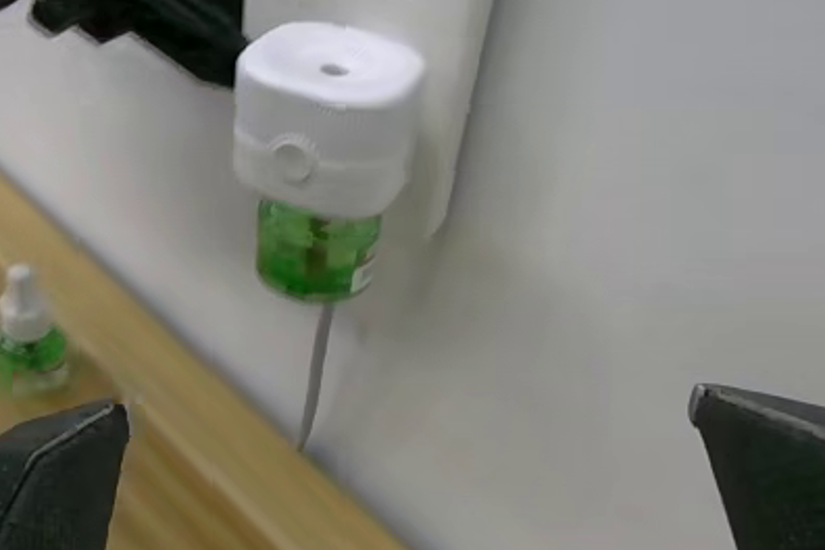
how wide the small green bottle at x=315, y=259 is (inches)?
Somewhere near 1.6 inches.

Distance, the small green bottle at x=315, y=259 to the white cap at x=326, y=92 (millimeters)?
Straight line: 63 millimeters.

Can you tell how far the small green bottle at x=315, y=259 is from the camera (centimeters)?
Maybe 28.0 centimeters.

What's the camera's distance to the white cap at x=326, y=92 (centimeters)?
Maybe 23.6 centimeters.

